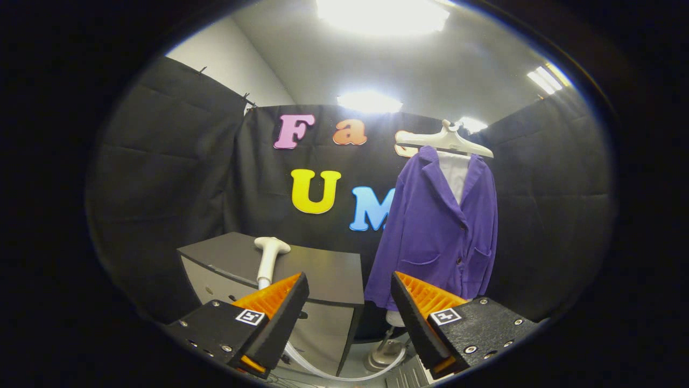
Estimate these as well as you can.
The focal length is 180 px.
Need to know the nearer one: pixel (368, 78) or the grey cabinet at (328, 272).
The grey cabinet at (328, 272)
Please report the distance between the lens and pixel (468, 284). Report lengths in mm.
404 mm
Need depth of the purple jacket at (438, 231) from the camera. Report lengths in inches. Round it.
18 in
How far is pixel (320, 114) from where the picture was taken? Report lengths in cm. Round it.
114 cm
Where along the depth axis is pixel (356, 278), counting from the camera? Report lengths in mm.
402 mm
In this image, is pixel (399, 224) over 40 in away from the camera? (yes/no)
No
